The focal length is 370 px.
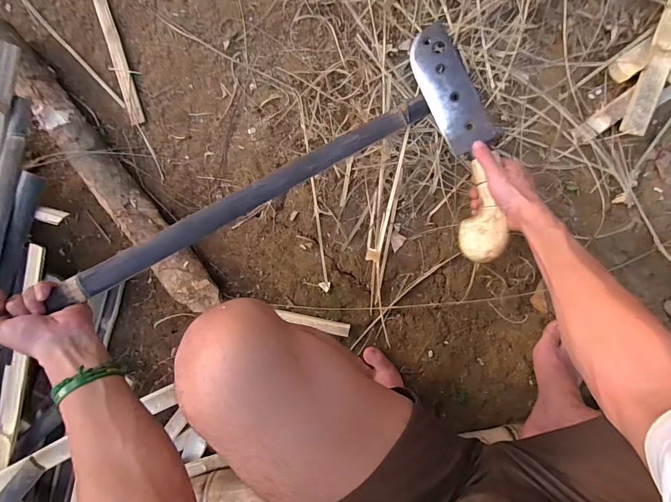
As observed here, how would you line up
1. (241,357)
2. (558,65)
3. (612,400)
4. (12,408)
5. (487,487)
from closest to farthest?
1. (241,357)
2. (612,400)
3. (487,487)
4. (558,65)
5. (12,408)

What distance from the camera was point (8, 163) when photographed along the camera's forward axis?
61.7cm

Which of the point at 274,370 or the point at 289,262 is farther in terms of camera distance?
the point at 289,262

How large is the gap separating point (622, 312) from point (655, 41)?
475mm

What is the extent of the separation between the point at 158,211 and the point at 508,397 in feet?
2.328

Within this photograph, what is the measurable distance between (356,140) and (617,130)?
0.413 metres

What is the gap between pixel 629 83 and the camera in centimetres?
55.3

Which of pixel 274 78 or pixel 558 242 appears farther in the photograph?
pixel 274 78

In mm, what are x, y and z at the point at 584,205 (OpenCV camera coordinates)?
(416, -76, 587)

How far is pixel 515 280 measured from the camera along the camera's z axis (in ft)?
2.013

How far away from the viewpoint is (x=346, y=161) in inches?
24.54

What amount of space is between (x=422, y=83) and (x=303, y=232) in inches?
12.43

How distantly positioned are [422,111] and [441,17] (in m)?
0.156

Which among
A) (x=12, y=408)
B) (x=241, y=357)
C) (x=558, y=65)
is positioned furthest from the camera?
(x=12, y=408)

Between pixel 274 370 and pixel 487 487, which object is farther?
pixel 487 487

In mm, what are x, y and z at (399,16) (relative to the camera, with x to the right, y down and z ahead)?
(107, -386, 600)

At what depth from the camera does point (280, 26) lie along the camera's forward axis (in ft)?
2.053

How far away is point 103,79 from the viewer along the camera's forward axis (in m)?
0.678

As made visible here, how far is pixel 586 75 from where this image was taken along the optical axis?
56.5cm

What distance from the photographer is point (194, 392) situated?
0.934 ft

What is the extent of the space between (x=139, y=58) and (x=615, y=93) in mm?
801

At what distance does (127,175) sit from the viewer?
0.650m

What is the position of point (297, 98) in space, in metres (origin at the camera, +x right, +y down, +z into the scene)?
(-0.062, -0.256, 0.623)
